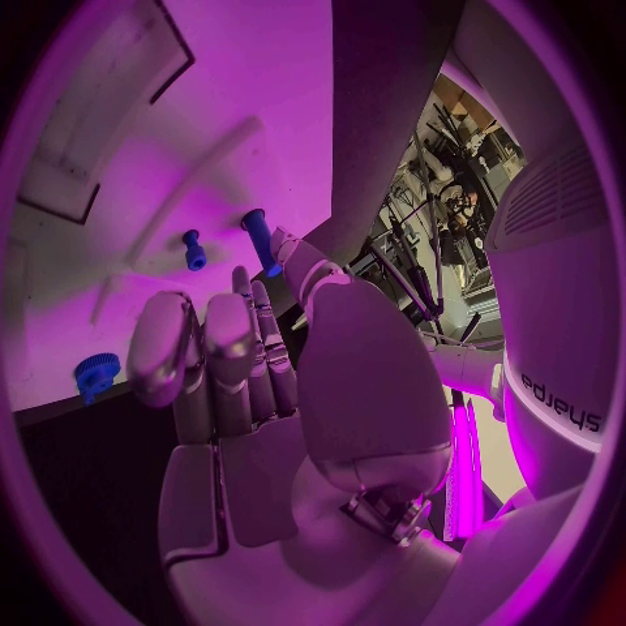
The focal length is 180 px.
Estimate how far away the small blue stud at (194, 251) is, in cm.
10.3
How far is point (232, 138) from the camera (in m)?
0.072
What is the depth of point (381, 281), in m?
1.460
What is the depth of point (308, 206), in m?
0.177
